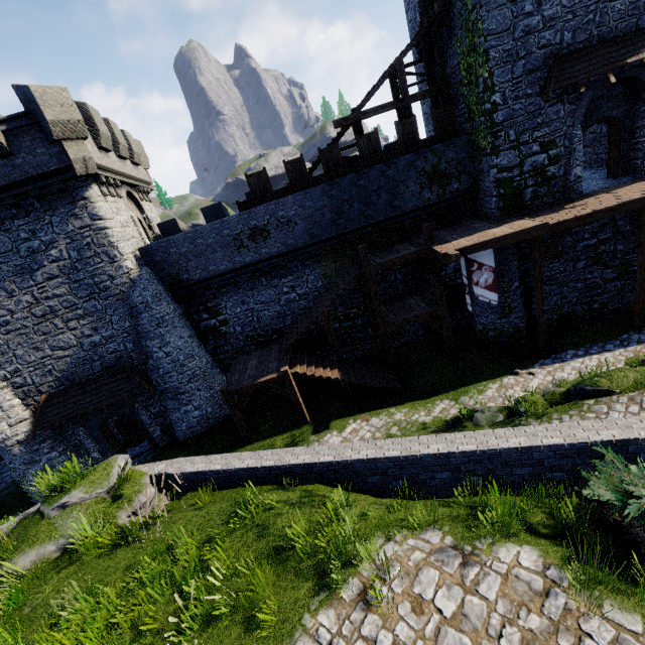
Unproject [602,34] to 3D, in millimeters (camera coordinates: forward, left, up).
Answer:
(12594, -10921, 11236)

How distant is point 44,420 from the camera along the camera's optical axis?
16.1 meters

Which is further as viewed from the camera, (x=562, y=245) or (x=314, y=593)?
(x=562, y=245)

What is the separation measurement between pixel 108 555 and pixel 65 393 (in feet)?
43.0

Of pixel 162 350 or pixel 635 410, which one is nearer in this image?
pixel 635 410

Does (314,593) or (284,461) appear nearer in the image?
(314,593)

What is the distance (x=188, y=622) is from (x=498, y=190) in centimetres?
1787

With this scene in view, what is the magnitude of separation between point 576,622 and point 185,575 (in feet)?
18.7

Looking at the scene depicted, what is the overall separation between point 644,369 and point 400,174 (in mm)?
12474

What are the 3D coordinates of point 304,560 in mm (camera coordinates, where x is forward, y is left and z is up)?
(5344, 292, -3949)

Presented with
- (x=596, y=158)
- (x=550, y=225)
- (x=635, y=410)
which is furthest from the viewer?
(x=596, y=158)

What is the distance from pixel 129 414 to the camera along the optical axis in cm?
1780

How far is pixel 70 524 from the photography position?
7.31 metres

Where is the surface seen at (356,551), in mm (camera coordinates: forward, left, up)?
(5293, -554, -3763)

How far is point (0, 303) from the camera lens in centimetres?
1485

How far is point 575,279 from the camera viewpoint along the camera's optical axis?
15.5 metres

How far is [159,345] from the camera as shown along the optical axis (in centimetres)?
1656

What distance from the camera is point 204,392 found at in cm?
1767

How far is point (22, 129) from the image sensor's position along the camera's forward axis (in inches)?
503

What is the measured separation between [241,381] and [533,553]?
1258cm

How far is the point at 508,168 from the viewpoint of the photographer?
14.5 m

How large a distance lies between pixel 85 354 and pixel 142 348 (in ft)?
8.88

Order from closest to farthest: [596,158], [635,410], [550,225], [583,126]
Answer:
[635,410], [550,225], [583,126], [596,158]
